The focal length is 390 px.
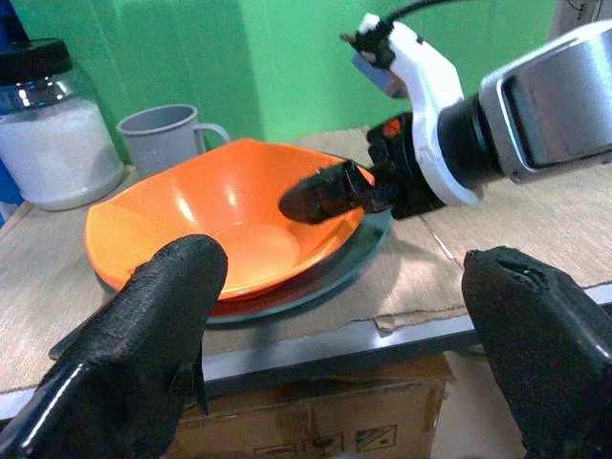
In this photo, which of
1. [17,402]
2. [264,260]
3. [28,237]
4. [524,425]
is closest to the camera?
[524,425]

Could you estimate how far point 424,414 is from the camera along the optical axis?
481 millimetres

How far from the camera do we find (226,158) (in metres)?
0.35

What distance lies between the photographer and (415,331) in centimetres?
24.4

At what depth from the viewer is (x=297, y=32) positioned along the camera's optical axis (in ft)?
1.48

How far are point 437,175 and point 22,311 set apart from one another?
311 mm

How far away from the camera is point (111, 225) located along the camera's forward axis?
0.29 meters

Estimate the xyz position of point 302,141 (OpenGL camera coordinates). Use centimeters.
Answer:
(-0.9, 11.7, -51.2)

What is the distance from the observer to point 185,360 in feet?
0.24

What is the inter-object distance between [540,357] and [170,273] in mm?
69

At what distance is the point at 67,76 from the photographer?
39.3cm

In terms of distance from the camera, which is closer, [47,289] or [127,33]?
[47,289]

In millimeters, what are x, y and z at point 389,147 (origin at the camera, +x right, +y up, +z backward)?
(43, 45, -210)

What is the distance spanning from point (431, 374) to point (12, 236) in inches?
18.27

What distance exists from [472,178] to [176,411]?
17.0cm

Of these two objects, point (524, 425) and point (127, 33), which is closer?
point (524, 425)

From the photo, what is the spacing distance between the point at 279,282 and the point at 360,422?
0.32 meters

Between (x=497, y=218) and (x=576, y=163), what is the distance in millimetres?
190

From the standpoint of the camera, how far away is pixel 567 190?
36.1 cm

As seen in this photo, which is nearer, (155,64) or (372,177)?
(372,177)

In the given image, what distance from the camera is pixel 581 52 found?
138mm

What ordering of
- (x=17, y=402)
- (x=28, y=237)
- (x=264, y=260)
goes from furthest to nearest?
(x=28, y=237) → (x=264, y=260) → (x=17, y=402)

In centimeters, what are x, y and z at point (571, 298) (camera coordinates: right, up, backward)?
(4.6, -1.2, -6.8)
